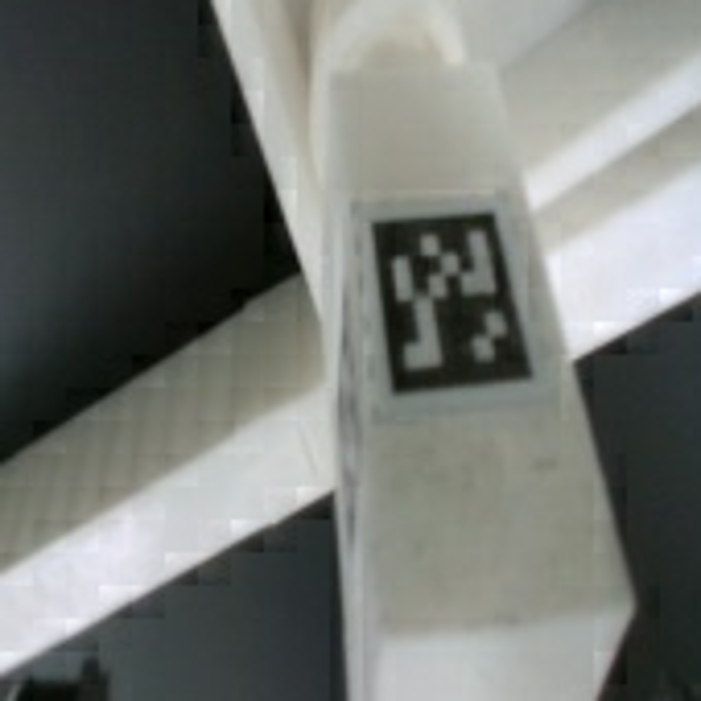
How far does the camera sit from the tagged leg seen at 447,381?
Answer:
~8.8 centimeters
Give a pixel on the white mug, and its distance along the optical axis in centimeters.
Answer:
not in this picture
